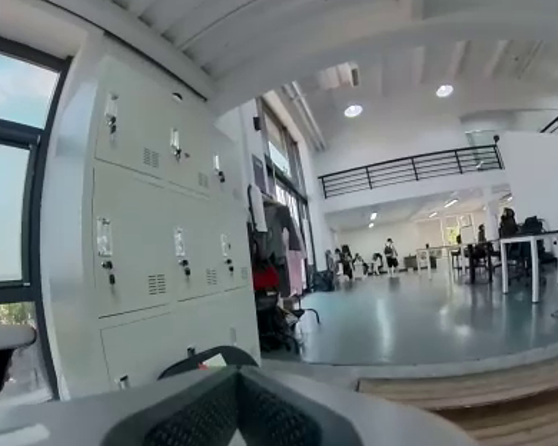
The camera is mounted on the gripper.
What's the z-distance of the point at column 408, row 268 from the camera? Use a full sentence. The point at column 408, row 268 has a depth from the camera of 593 cm.
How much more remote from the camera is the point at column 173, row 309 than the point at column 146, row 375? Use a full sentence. The offset in depth of the point at column 173, row 309 relative to the point at column 146, row 375 is 17 cm.
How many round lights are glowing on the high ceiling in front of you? Two
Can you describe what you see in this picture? A wide-angle view of a bright, high-ceilinged office space with pale metal lockers on the left, clothes hanging beyond them, and people and desks in the background.
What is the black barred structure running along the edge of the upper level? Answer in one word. Railing
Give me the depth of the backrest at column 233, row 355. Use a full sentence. The scene depth at the backrest at column 233, row 355 is 65 cm.
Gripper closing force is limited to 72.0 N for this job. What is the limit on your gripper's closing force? 72.0 N
